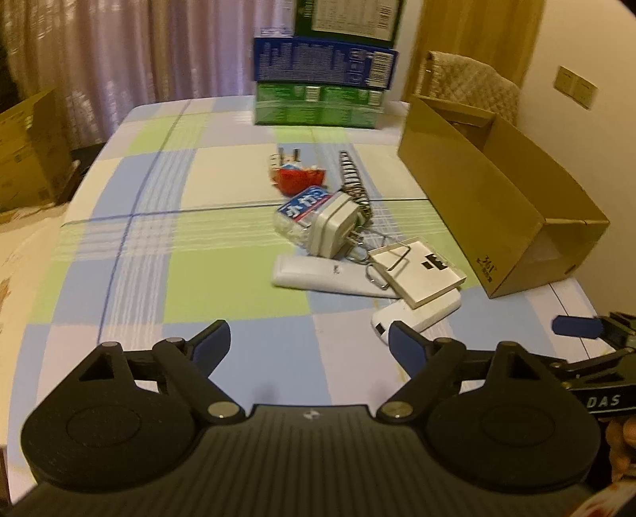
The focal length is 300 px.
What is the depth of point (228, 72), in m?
1.269
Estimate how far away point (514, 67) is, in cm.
71.0
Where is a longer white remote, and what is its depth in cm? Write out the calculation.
Pixel: (314, 273)
Endpoints: (273, 269), (384, 280)
Apparent span = √((384 − 273)² + (280 − 269)²) = 112 px
Actual span ≈ 12.0 cm
Depth = focal length × actual span ÷ apparent span = 300 × 12.0 ÷ 112 = 32.1 cm
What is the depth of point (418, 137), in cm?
45.6
